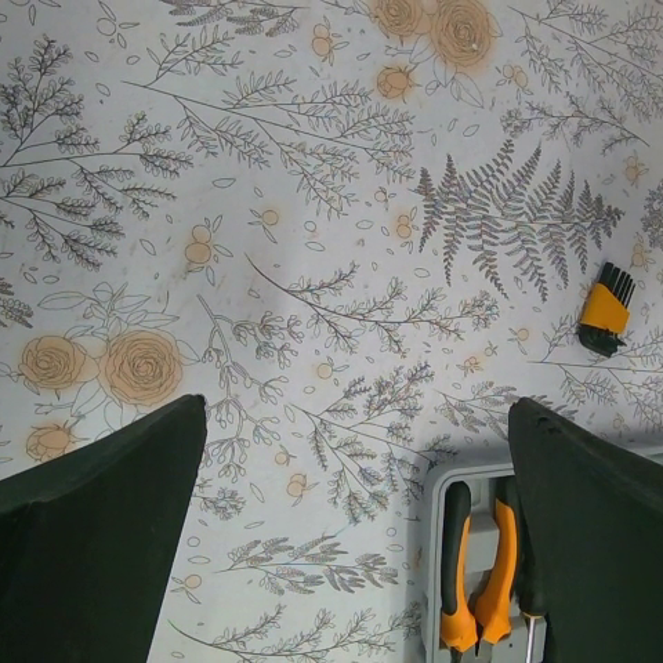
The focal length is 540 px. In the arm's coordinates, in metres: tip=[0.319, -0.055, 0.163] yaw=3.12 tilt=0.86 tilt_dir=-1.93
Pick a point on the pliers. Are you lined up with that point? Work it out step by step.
Pliers: at (470, 634)
Going straight down, the gripper lands at: (259, 352)
Offset right in the image ~ 0.121 m
Offset up in the image ~ -0.175 m
Image right, in the arm's axes = (cos(yaw), sin(yaw)) = (cos(3.12), sin(3.12)) = (-1.000, 0.022)
Image up, in the arm's axes = (-sin(yaw), cos(yaw)) = (-0.022, -1.000)
Move = offset right * image right + offset up * image up = 0.121 * (-1.000, 0.022) + (-0.175) * (-0.022, -1.000) = (-0.117, 0.178) m
New position = tip + move = (0.319, -0.055) + (-0.117, 0.178) = (0.202, 0.123) m
Distance to move = sqrt((-0.117)**2 + 0.178**2) = 0.213 m
Lined up (within 0.02 m)? 0.213 >= 0.02, so no
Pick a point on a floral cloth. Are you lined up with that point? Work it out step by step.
Floral cloth: at (334, 217)
Going straight down, the gripper lands at: (259, 352)
Offset right in the image ~ 0.043 m
Offset up in the image ~ 0.075 m
Image right, in the arm's axes = (cos(yaw), sin(yaw)) = (cos(3.12), sin(3.12)) = (-1.000, 0.022)
Image up, in the arm's axes = (-sin(yaw), cos(yaw)) = (-0.022, -1.000)
Move = offset right * image right + offset up * image up = 0.043 * (-1.000, 0.022) + 0.075 * (-0.022, -1.000) = (-0.045, -0.074) m
New position = tip + move = (0.319, -0.055) + (-0.045, -0.074) = (0.274, -0.129) m
Distance to move = sqrt((-0.045)**2 + (-0.074)**2) = 0.087 m
Lined up (within 0.02 m)? 0.087 >= 0.02, so no
